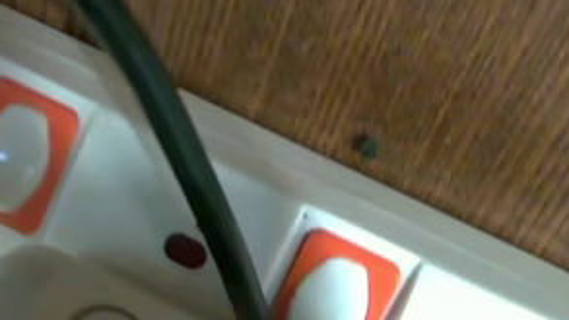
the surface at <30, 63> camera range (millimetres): 98
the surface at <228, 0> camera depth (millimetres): 106
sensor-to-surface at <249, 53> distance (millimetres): 108
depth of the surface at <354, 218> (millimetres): 94
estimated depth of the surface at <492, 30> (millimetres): 96
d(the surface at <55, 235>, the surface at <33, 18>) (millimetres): 42
